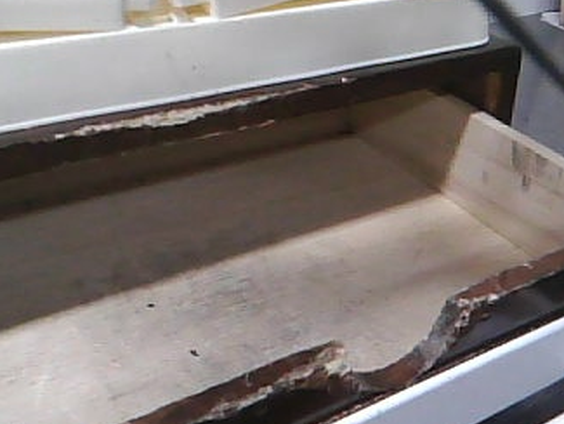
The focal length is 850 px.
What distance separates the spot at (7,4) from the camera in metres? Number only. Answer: 0.273
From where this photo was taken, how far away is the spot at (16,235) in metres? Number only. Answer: 0.385
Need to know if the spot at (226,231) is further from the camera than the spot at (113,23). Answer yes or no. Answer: yes
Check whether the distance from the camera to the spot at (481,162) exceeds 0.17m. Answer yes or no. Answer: yes
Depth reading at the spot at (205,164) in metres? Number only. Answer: 0.452
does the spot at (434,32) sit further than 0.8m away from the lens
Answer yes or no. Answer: no
